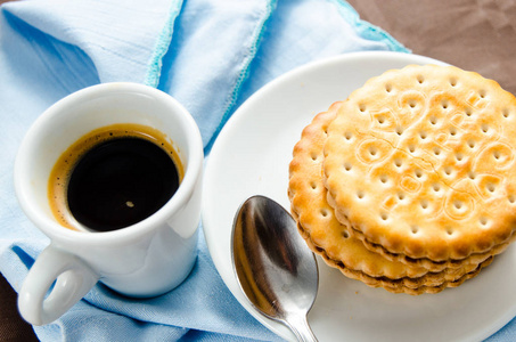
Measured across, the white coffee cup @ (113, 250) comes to 63 millimeters.
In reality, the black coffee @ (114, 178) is 49 millimeters wide.
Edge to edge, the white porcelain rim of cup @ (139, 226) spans 62 millimeters.
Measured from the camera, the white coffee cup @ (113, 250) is 262 millimeters away.
